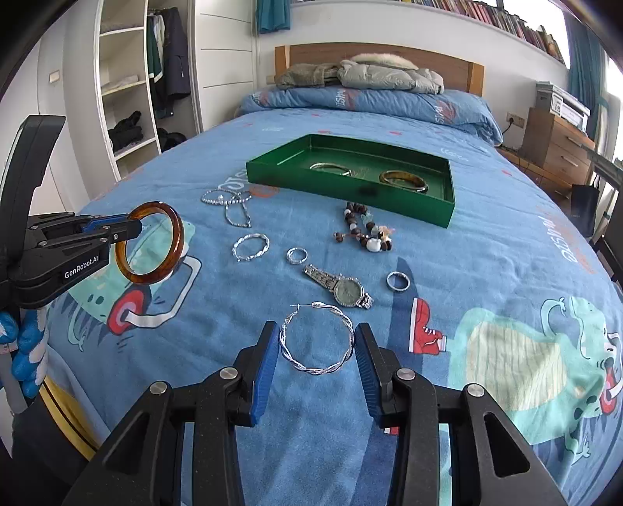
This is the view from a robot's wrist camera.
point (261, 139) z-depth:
22.8 inches
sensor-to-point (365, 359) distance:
3.6 inches
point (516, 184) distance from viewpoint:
17.3 inches
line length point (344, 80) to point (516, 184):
40.9 inches
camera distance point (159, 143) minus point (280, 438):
36.4 inches
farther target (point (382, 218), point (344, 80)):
Point (344, 80)
